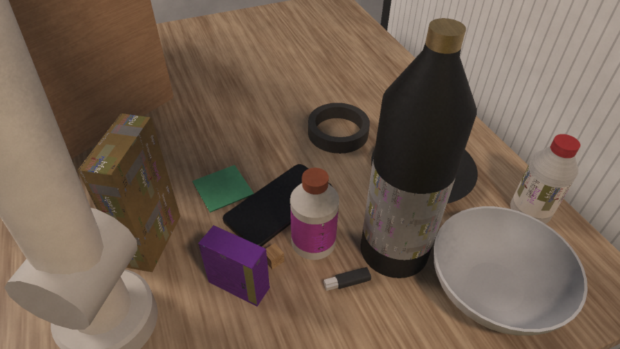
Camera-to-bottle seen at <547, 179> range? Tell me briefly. Estimated at 0.578 m.
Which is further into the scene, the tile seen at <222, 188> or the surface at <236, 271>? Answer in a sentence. The tile seen at <222, 188> is further.
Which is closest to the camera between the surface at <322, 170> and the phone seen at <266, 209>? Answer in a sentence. It looks like the surface at <322, 170> is nearer.
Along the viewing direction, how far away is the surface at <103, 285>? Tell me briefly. Estimated at 0.429 m.
